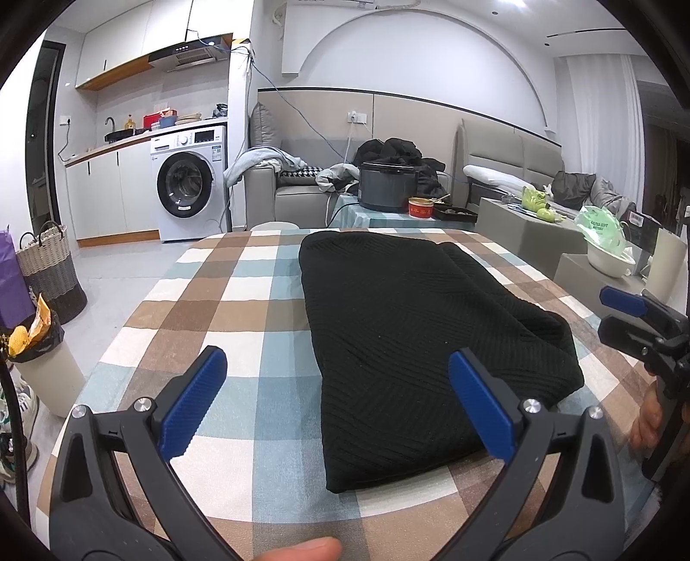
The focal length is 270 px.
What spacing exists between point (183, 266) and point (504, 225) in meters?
1.03

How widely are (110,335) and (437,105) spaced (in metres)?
3.42

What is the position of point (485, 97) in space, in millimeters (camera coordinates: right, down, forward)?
(1774, -2083, 2294)

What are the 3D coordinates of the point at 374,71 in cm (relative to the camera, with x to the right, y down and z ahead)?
(40.1, -205.7, 215.5)

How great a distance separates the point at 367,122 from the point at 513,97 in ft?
6.69

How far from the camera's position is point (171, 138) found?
163.0 cm

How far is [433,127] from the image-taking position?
249.6 cm

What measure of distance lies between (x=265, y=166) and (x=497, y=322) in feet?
5.56

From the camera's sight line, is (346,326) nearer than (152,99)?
Yes

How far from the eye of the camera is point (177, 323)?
29.0 centimetres

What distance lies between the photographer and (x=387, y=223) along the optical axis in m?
1.12

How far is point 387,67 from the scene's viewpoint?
2.14m

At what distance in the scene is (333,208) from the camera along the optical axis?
1.81 meters

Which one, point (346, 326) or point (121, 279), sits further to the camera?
point (121, 279)

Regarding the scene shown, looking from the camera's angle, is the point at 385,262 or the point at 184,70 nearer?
the point at 385,262

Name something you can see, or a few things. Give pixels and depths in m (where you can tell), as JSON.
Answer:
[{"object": "black knit garment", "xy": [414, 337]}, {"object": "green bag", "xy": [606, 246]}, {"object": "dark cooker pot", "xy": [388, 186], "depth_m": 1.166}, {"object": "red tin", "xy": [421, 207], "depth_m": 1.130}, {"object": "bin", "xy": [43, 367]}, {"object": "checked tablecloth", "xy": [224, 302], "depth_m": 0.340}]

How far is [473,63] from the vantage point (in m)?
2.08

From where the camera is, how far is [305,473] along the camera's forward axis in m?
0.15
